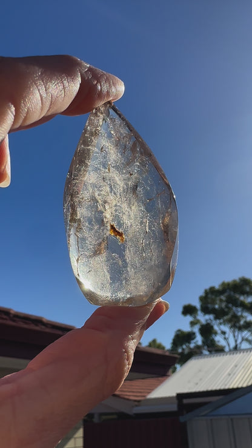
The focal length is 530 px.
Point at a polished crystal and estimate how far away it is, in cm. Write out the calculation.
Position in the image: (119, 215)
Opposite edges: (104, 105), (131, 304)
Span in the image = √((131 − 104)² + (304 − 105)²) = 201 px
Real span ≈ 6.6 cm
Depth = focal length × real span ÷ span in the image = 530 × 6.6 ÷ 201 = 17.4 cm
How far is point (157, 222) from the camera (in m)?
0.172
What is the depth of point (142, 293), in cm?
16.6
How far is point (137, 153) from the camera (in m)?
0.179
